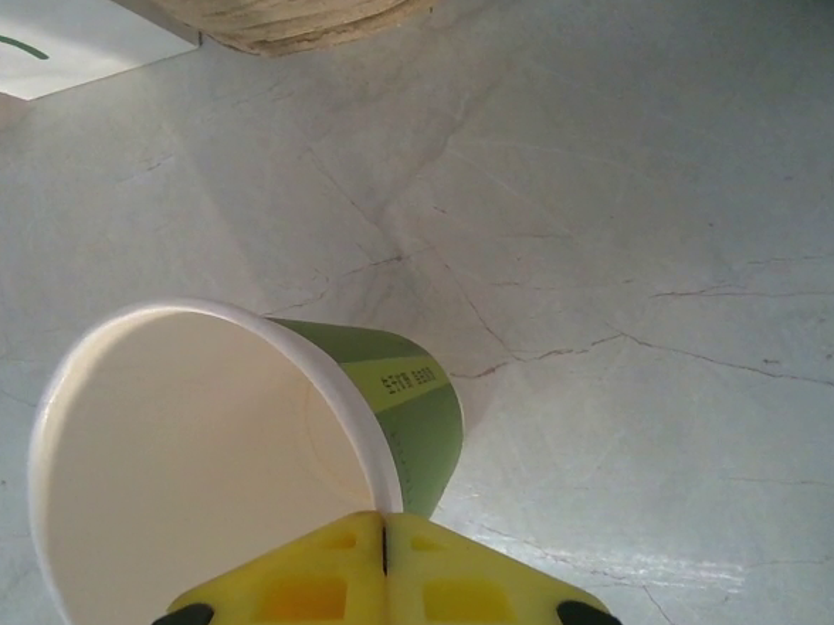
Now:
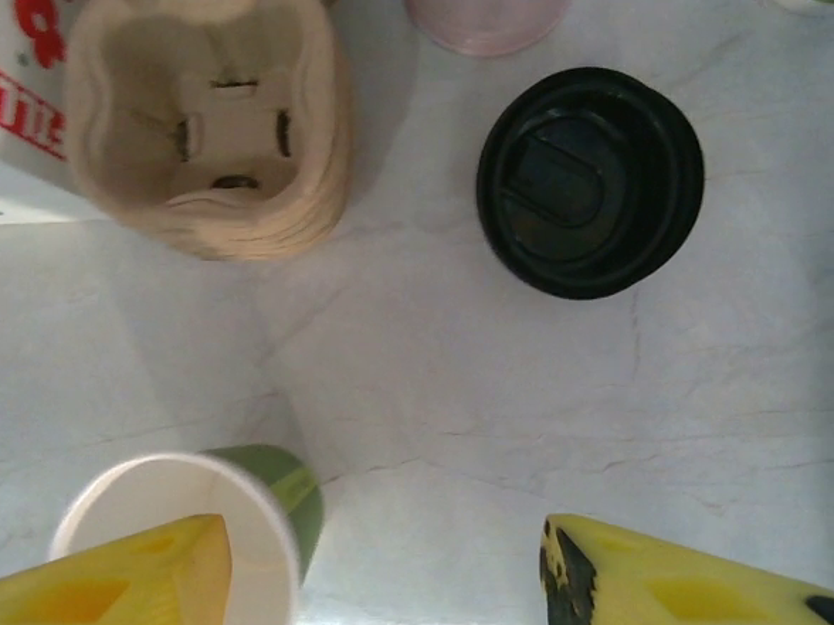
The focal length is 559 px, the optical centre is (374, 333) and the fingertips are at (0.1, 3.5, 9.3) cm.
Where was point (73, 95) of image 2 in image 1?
out of view
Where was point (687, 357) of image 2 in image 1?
out of view
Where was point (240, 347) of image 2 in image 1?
[349, 198]
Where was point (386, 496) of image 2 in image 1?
[571, 394]
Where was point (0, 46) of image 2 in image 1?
out of view
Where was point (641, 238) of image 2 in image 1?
out of view
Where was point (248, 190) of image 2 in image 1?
out of view
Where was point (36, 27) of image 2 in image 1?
out of view
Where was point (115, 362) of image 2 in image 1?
[203, 237]
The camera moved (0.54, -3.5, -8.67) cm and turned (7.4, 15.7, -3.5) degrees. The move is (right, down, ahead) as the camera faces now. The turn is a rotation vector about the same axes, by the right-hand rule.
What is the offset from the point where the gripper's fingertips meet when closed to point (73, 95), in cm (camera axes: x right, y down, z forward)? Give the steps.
Match in image 1: out of view, so can't triangulate
Depth by eye ~ 21.4 cm
Right of the camera ~ -11.7 cm
Down from the camera ~ -9.2 cm
Offset = (right, down, depth) - fingertips = (-11.7, -9.2, 21.4) - (0.1, 3.5, 9.3) = (-11.8, -12.7, 12.1) cm
Would the fingertips close on that exact spot? no
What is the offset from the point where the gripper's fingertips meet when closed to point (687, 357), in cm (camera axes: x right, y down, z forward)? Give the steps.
Match in image 1: out of view, so can't triangulate
Depth by eye ~ 27.2 cm
Right of the camera = (x - centre x) * depth / focal length = (687 - 374) * 27.2 / 559 = 15.2 cm
Down from the camera = (y - centre y) * depth / focal length = (357 - 333) * 27.2 / 559 = 1.2 cm
Offset = (right, down, depth) - fingertips = (15.2, 1.2, 27.2) - (0.1, 3.5, 9.3) = (15.1, -2.3, 17.9) cm
Would the fingertips close on that exact spot? no
